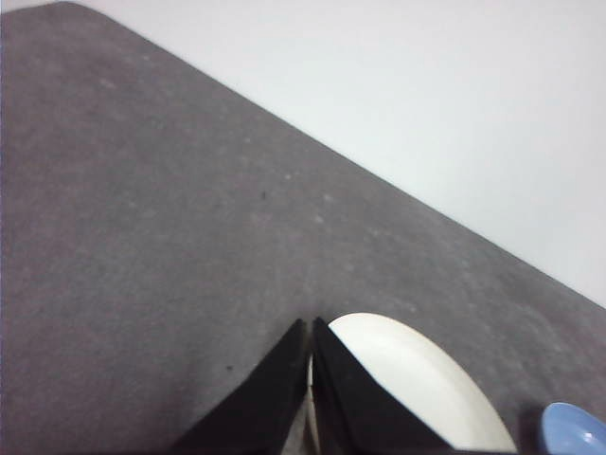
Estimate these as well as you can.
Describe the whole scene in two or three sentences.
A dark grey, lightly speckled surface fills most of the view, with a pale, plain background beyond its edge. A white plate lies near the bottom, partly hidden by the dark gripper, and a round blue dish is cut off at the right edge.

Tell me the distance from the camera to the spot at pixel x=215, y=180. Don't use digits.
forty-six centimetres

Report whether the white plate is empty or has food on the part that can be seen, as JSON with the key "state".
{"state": "empty"}

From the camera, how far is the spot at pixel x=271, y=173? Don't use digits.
fifty-five centimetres

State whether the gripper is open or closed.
Nearly fully closed

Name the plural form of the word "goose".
Geese

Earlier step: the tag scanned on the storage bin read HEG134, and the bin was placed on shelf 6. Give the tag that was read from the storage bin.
HEG134

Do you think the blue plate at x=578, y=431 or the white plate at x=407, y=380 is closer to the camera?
the white plate

